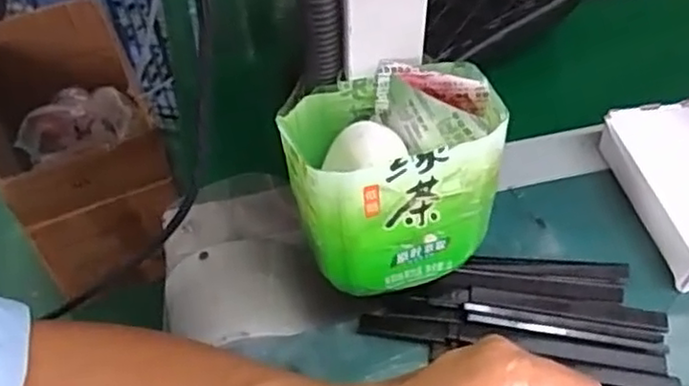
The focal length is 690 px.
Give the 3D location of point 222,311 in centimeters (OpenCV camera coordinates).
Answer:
(-7.4, 7.3, 41.9)

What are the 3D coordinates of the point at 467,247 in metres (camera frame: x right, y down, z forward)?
(0.067, 0.030, 0.372)

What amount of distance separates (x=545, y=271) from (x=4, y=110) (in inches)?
51.45

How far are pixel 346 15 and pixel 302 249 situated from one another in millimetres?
190

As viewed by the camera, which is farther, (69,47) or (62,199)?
(69,47)

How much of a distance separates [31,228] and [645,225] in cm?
93.8

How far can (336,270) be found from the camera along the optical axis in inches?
14.20

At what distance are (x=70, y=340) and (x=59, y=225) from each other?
0.886 metres

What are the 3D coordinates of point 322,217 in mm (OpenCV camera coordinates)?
(-11, 12, 338)

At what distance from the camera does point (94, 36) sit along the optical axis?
123.8cm

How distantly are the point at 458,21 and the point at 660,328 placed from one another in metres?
0.261

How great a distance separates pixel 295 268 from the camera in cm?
46.9

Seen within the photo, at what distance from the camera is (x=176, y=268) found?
440mm

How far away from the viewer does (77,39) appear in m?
1.247

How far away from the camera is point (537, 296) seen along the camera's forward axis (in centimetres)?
41.3

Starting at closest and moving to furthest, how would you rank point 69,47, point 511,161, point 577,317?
point 577,317 → point 511,161 → point 69,47

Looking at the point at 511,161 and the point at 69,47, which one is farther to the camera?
the point at 69,47

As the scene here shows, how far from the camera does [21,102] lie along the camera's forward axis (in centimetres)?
140.8

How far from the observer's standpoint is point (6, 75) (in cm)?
135.6

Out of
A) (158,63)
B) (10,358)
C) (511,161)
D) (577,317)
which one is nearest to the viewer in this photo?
(10,358)

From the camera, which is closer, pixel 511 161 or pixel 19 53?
pixel 511 161

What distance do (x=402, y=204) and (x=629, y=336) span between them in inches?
6.48

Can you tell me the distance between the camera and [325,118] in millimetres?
381
